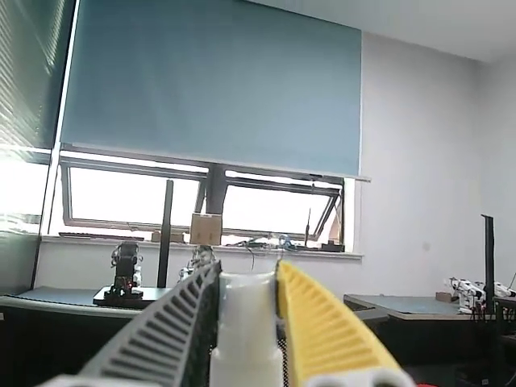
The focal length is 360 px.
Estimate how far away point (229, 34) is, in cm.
240.0
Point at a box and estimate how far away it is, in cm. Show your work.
Position in the image: (206, 226)
Endpoints: (190, 228), (221, 230)
Apparent size = √((221 - 190)² + (230 - 228)²) = 31 px
True size ≈ 18.4 cm
Distance from the camera = focal length × true size / apparent size = 360 × 18.4 / 31 = 213.7 cm
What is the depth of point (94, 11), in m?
2.172
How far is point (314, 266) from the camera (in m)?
2.380
